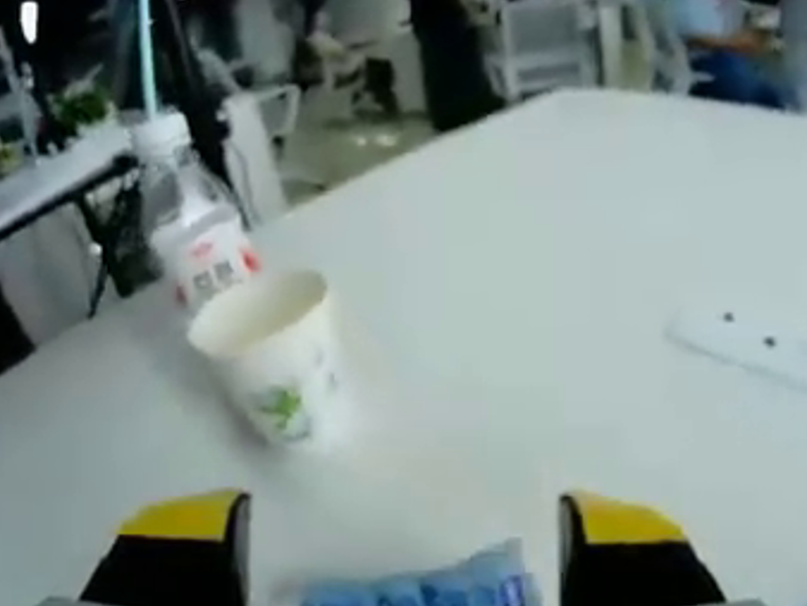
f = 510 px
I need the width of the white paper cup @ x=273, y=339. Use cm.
6.2 centimeters
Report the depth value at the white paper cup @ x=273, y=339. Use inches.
8.5 inches
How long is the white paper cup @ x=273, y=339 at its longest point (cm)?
9.4 centimeters
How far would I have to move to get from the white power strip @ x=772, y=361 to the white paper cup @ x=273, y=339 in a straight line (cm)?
27.2 centimeters
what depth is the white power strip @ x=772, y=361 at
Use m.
0.231 meters
